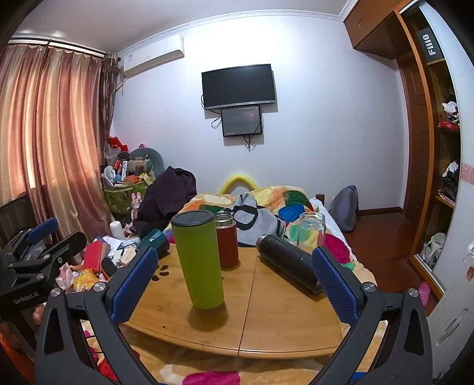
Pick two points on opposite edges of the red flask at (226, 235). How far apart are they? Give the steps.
Real span ~ 14.4 cm
Opposite edges: (224, 210), (230, 268)
Apparent span = sqrt((230 - 224)**2 + (268 - 210)**2) = 58 px
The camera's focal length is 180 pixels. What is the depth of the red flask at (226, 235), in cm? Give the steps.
Distance = focal length * real span / apparent span = 180 * 14.4 / 58 = 44.7 cm
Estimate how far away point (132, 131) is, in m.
2.038
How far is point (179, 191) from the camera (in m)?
1.179
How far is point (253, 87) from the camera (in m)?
1.631
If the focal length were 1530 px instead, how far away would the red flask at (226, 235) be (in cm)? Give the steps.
Distance = focal length * real span / apparent span = 1530 * 14.4 / 58 = 379.9 cm
